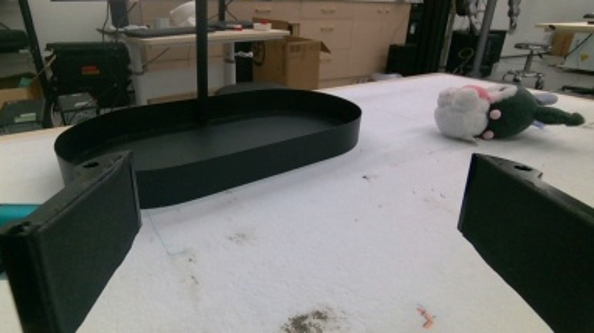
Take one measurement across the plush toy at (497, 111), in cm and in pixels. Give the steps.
Real span ≈ 12.5 cm
Opposite edges: (434, 114), (557, 109)
Span in pixels = √((557 − 434)² + (114 − 109)²) = 123 px
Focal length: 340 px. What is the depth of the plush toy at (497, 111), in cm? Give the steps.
Distance from the camera = focal length × real span ÷ span in pixels = 340 × 12.5 ÷ 123 = 34.6 cm
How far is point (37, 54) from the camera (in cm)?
223.4
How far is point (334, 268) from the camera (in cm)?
18.5
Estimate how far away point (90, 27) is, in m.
2.666
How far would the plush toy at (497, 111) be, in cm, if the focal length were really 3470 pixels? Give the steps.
Distance from the camera = focal length × real span ÷ span in pixels = 3470 × 12.5 ÷ 123 = 352.6 cm
